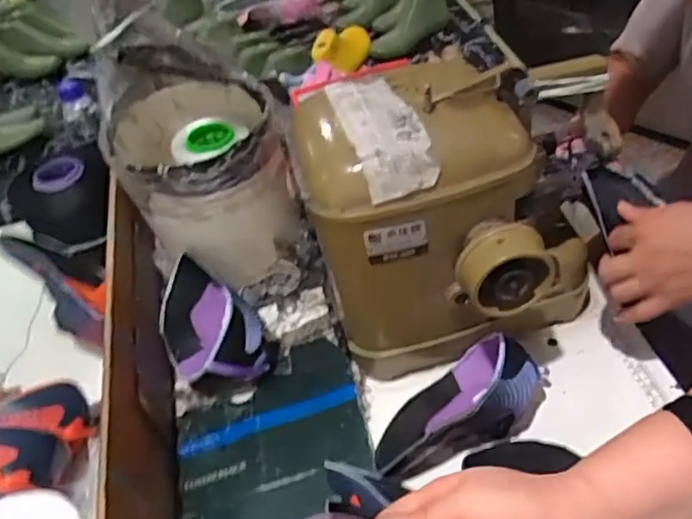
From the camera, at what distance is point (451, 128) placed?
54.3 centimetres

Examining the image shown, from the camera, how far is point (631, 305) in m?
0.58

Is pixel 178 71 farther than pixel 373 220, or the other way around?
pixel 178 71

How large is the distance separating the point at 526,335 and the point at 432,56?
2.266 ft

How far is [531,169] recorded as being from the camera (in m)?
0.56

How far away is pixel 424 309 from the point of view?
25.32 inches

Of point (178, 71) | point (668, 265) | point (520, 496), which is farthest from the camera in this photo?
point (178, 71)

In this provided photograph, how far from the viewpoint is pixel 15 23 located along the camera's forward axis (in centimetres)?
157.2

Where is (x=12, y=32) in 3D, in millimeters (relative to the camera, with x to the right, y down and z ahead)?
(-745, -518, 1571)

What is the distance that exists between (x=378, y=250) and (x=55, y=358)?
22.31 inches

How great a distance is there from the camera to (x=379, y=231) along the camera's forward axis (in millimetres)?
553

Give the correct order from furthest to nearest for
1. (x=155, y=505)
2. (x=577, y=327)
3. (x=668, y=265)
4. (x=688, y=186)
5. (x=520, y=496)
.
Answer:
(x=688, y=186)
(x=577, y=327)
(x=155, y=505)
(x=668, y=265)
(x=520, y=496)

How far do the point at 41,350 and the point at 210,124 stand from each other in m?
0.39

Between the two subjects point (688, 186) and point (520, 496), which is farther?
point (688, 186)

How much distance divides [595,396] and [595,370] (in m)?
0.04

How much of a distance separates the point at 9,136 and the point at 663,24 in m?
1.16

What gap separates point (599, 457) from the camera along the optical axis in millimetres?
357

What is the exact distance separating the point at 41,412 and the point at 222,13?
1018mm

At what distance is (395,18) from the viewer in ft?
4.30

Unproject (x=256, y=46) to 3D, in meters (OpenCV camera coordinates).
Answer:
(-0.162, -0.405, 1.227)

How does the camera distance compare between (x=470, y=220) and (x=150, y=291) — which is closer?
(x=470, y=220)

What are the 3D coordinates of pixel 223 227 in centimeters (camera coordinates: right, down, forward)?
(-14.8, -4.0, 81.2)

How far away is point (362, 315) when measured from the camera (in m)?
0.66
